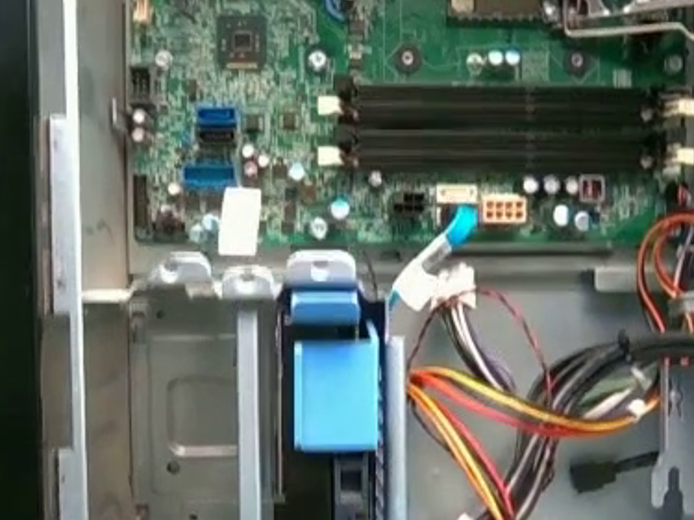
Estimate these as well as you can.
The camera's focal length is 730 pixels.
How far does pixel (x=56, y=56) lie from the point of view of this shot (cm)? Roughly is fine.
approx. 17 centimetres
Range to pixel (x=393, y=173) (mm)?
approx. 319 millimetres
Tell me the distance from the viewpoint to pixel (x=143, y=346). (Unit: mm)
approx. 326 millimetres
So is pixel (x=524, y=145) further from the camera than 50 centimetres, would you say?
no
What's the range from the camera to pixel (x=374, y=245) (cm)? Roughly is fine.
approx. 32 centimetres
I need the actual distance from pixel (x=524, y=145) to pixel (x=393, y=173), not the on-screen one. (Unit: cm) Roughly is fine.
approx. 6 centimetres
